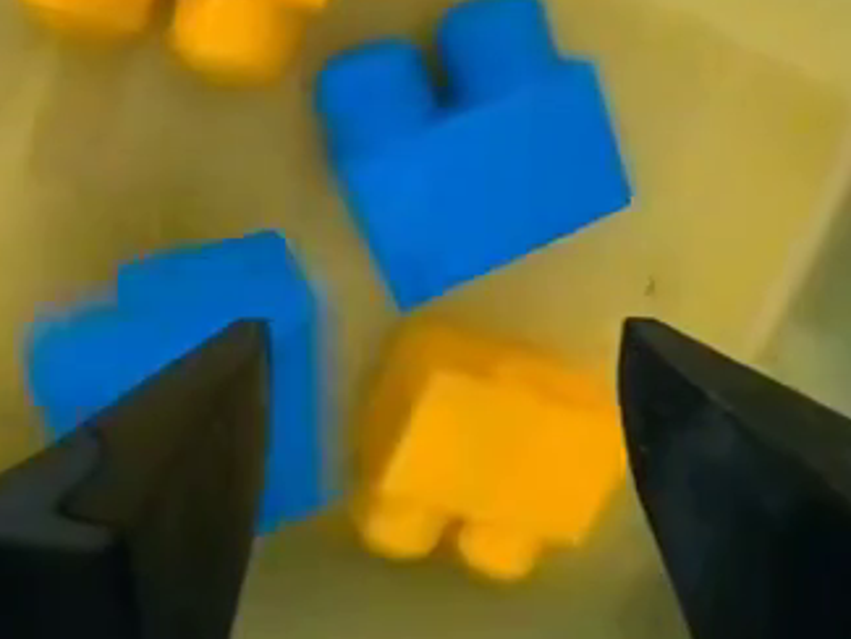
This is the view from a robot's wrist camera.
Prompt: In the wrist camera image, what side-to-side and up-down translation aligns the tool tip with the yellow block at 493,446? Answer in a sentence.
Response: Jog 0.8 inches right and 3.1 inches down.

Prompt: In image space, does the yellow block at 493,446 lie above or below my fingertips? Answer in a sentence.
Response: The yellow block at 493,446 appears below the fingertips in the image.

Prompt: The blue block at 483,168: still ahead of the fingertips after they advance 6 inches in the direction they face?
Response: Nope

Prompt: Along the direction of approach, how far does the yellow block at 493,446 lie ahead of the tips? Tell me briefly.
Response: Approximately 3.7 inches.

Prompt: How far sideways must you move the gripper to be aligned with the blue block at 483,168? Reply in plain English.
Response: 0.5 inches right to line up with the blue block at 483,168.

